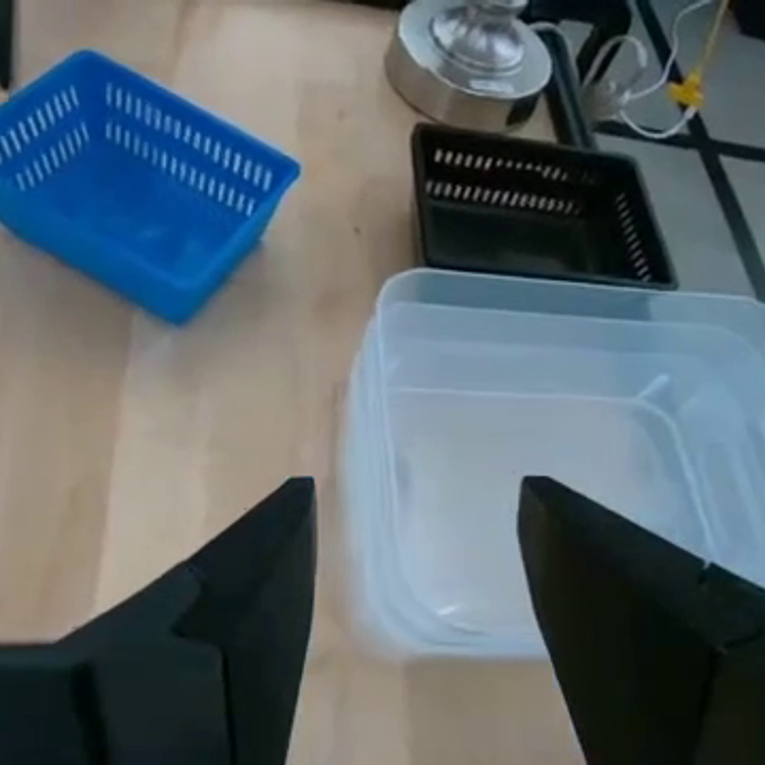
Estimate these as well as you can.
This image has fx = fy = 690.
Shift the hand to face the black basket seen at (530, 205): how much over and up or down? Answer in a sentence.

The planar move that aligns the end effector with the black basket seen at (530, 205) is 112 mm right and 6 mm up.

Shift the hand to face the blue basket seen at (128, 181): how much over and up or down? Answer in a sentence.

The planar move that aligns the end effector with the blue basket seen at (128, 181) is 149 mm left and 25 mm up.

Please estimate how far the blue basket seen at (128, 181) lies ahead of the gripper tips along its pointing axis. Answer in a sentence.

In the gripper's forward direction, the gap from the tips to the blue basket seen at (128, 181) measures 346 mm.

